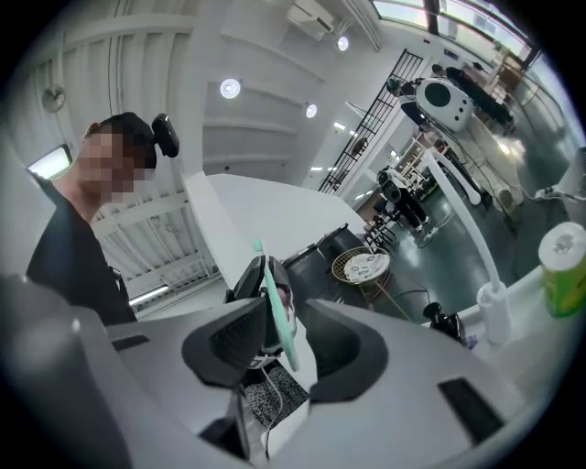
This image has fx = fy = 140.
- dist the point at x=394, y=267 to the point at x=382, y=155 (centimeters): 506.3
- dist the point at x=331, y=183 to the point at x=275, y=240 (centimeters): 544.0
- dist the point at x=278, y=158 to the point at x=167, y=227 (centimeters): 618.2
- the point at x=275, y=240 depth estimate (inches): 83.4
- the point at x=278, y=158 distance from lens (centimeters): 654.2
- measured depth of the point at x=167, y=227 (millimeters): 1855
